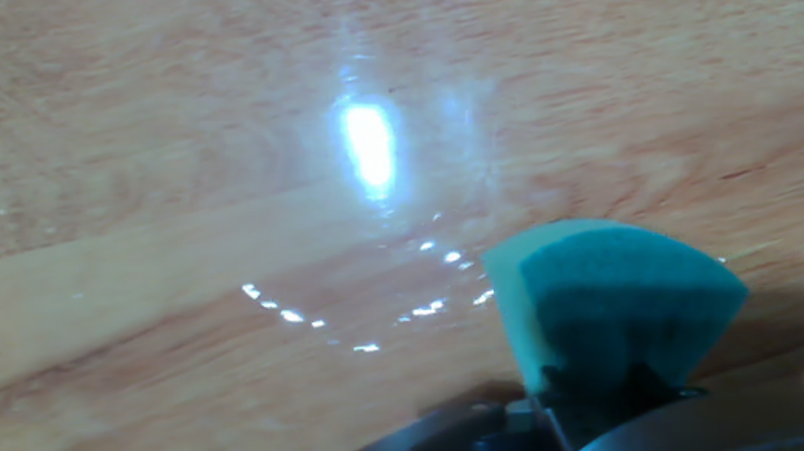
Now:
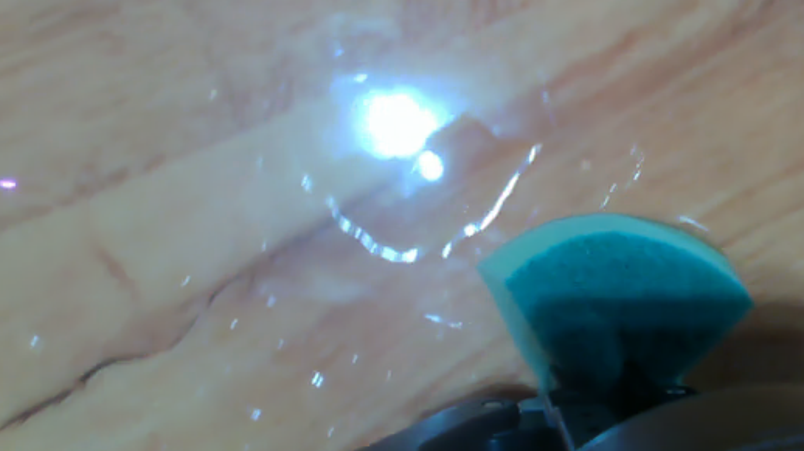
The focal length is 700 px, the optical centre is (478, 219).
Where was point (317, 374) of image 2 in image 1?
out of view
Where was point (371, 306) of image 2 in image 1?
[116, 444]
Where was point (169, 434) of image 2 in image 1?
out of view
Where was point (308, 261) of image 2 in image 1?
[62, 389]
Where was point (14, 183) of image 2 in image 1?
out of view
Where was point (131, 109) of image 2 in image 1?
out of view
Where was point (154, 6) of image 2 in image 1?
out of view
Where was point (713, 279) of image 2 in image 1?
moved
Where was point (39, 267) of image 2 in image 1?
out of view
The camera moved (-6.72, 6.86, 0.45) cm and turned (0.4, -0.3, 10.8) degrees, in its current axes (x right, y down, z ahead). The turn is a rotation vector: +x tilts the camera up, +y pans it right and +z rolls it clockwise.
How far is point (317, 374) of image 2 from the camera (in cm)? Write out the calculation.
Match in image 1: out of view, so can't triangulate
Depth ~ 22.7 cm
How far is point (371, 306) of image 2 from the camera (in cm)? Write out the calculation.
Match in image 1: (116, 444)
Lens distortion: small
Without the rotation = (116, 444) rotated by (-0.4, 0.3, -10.8) degrees = (169, 512)
Disparity in y = 512 - 306 = 206 px
Pixels from centre = 512 - 219 = 293 px
Depth = (focal length * move down - pixels from centre * move ahead) / disparity = (700 * 6.86 - 293 * 0.45) / 206 = (4802 - 131.85) / 206 = 4670.15 / 206 = 22.7 cm
